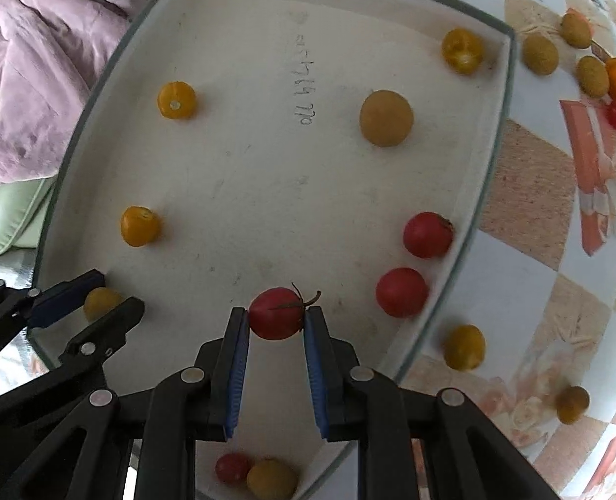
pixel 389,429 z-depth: 5.7 centimeters
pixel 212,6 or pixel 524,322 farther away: pixel 212,6
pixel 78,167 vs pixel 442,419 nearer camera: pixel 442,419
